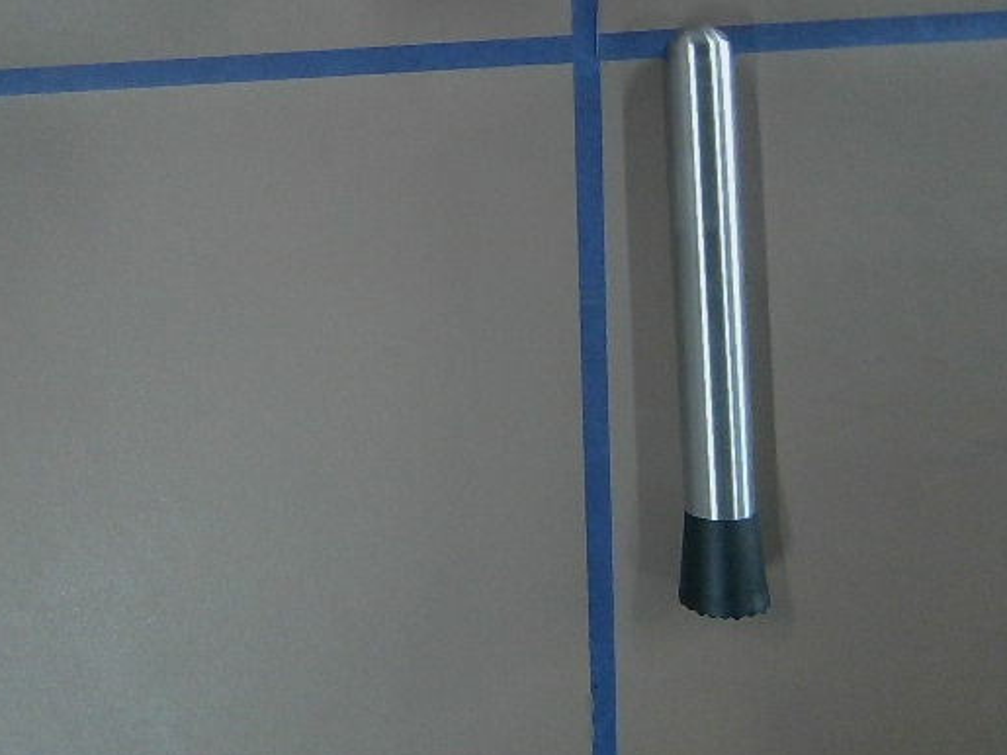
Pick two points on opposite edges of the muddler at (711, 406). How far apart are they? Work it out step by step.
Actual size ~ 21.1 cm
Opposite edges: (688, 30), (725, 618)
Size in pixels = sqrt((725 - 688)**2 + (618 - 30)**2) = 589 px
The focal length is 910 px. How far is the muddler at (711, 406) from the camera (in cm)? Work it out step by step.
Distance = focal length * actual size / size in pixels = 910 * 21.1 / 589 = 32.6 cm
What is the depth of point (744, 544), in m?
0.329
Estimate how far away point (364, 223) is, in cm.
34.7
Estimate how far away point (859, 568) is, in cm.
34.8
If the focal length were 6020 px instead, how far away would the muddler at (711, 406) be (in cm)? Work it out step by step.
Distance = focal length * actual size / size in pixels = 6020 * 21.1 / 589 = 215.7 cm
